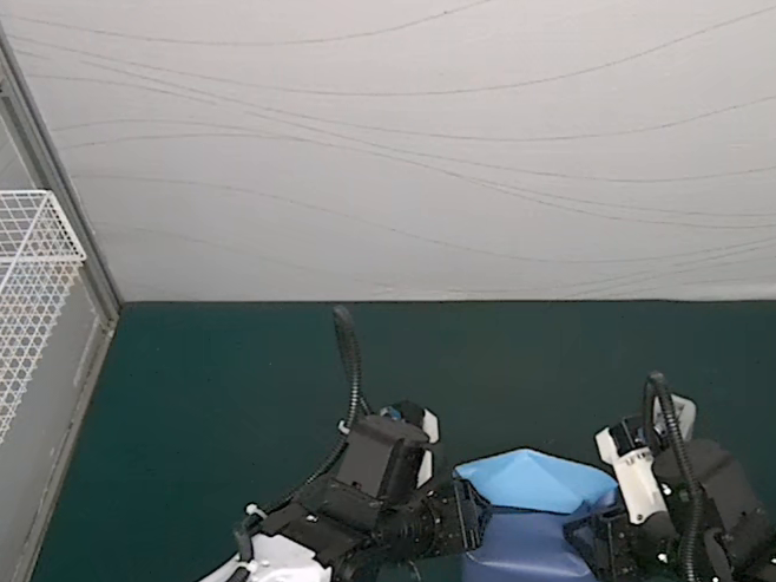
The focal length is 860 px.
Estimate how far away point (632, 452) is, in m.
0.764
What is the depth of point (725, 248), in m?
1.216
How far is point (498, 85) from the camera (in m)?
1.015
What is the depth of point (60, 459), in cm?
113.2
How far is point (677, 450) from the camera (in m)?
0.642
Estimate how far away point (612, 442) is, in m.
0.789
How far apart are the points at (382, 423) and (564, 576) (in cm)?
25.1
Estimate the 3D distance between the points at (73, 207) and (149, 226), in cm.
9.4
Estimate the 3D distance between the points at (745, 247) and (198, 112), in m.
0.741
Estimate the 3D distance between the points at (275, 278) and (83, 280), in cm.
26.2
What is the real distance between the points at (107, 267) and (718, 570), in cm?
95.9
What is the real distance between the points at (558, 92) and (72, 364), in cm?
75.7
